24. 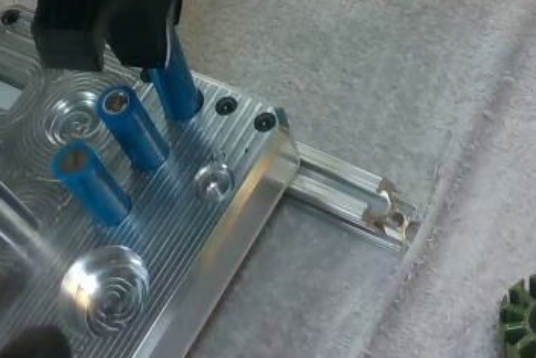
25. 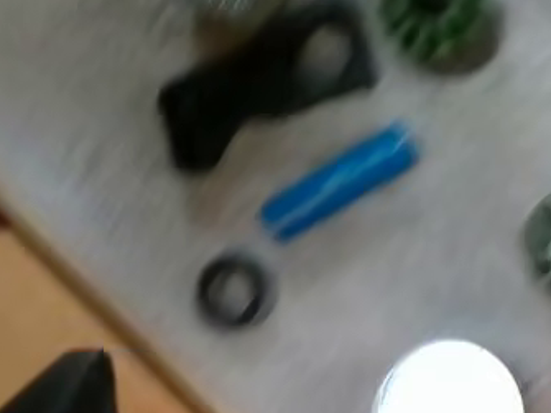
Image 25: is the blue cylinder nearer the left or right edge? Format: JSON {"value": "right"}
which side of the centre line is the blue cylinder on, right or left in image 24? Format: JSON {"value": "left"}
